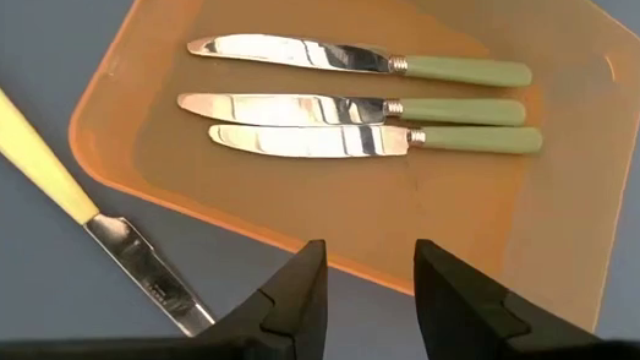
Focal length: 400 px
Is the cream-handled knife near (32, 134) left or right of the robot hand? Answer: Left, judging by the image.
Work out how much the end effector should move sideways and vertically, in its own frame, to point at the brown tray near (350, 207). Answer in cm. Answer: The gripper should go 0.2 cm left and 3.5 cm down.
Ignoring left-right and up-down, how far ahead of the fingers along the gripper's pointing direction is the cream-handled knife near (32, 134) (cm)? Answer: Approx. 8.5 cm.
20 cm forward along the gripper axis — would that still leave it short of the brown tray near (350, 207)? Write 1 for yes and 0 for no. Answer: 0
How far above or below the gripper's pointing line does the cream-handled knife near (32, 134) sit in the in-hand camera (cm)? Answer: Moving 1.6 cm up aligns it.
